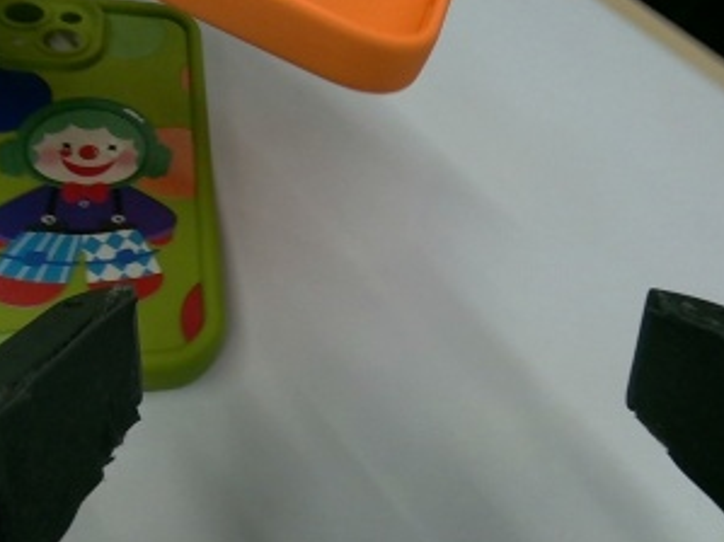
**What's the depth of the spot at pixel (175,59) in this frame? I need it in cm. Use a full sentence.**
Relative to the camera, the spot at pixel (175,59) sits at a depth of 18.5 centimetres.

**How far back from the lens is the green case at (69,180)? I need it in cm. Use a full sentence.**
The green case at (69,180) lies at roughly 14.6 centimetres from the camera.

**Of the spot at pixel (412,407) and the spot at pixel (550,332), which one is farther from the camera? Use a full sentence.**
Out of the spot at pixel (550,332) and the spot at pixel (412,407), the one further from the camera is the spot at pixel (550,332).

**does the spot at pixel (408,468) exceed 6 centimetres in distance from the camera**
Yep.

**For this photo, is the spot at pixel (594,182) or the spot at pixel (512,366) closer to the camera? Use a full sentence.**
Looking at the spot at pixel (594,182) and the spot at pixel (512,366), the camera sits closer to the spot at pixel (512,366).

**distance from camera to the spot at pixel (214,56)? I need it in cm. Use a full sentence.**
The picture puts the spot at pixel (214,56) at a depth of 20.6 centimetres.

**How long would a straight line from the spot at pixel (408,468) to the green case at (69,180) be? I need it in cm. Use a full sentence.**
The spot at pixel (408,468) and the green case at (69,180) are 12.5 centimetres apart.

